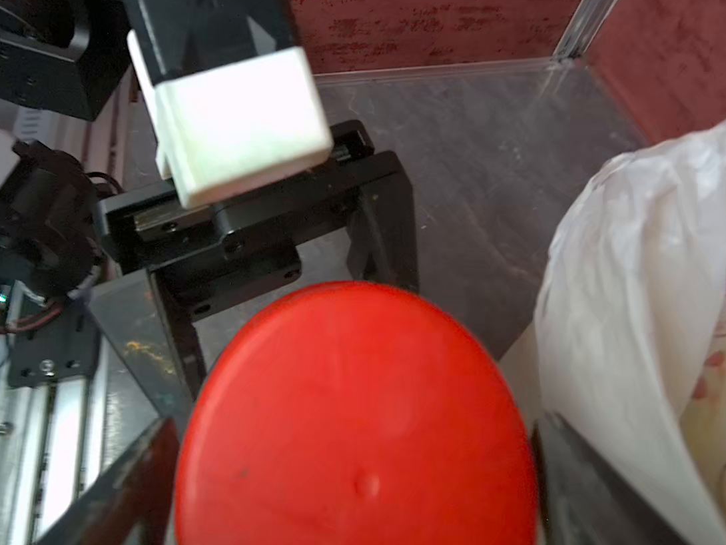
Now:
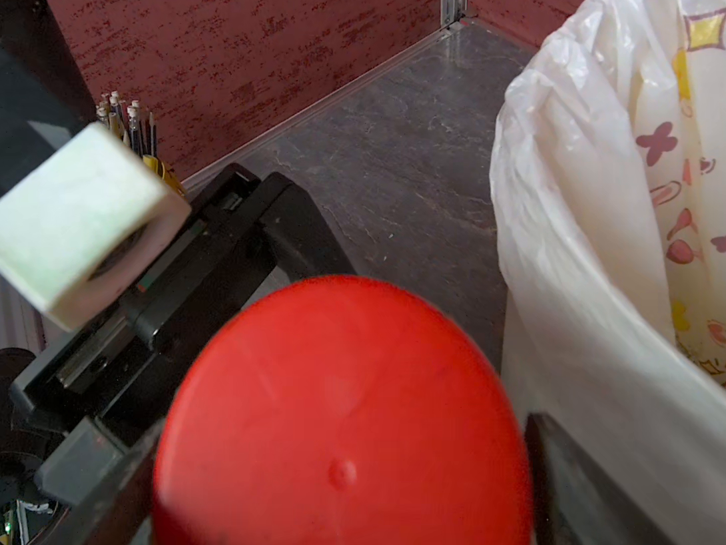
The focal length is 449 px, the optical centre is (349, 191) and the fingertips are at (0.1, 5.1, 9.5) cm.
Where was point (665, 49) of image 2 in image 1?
out of view
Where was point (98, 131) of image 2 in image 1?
[298, 56]
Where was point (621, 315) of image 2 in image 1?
[662, 424]
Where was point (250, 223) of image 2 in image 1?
[351, 185]
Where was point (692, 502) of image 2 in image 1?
out of view
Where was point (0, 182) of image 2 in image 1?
[202, 59]
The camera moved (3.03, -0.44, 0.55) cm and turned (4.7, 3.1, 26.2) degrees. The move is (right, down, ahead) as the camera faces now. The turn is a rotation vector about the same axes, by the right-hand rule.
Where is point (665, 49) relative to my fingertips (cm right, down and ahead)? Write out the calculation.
In image 1: out of view, so can't triangulate
Estimated depth ≈ 24.0 cm
Right of the camera ≈ 17.0 cm
Down from the camera ≈ -7.0 cm
Offset = (right, down, depth) - fingertips = (17.0, -7.0, 24.0) - (0.1, 5.1, 9.5) = (16.9, -12.1, 14.5) cm
Between the fingers? no
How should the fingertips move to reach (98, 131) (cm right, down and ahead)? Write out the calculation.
In image 1: (298, 56)
Lens distortion: small
Corrected for the turn = (298, 56) rotated by (-4.7, -3.1, -26.2) degrees = (229, 134)
Shift in x = 229 - 98 = 131 px
Pixels from centre = 229 - 349 = -120 px
Depth = (focal length × move right - pixels from centre × move ahead) / shift = (449 × 3.03 - (-120) × 0.55) / 131 = (1360.47 - (-66)) / 131 = 1426.47 / 131 = 10.9 cm
Right of the camera = (x - centre x) × depth / focal length = (98 - 349) × 10.9 / 449 = -6.1 cm
Down from the camera = (y - centre y) × depth / focal length = (131 - 191) × 10.9 / 449 = -1.5 cm
Offset = (right, down, depth) - fingertips = (-6.1, -1.5, 10.9) - (0.1, 5.1, 9.5) = (-6.2, -6.6, 1.4) cm
Between the fingers? no
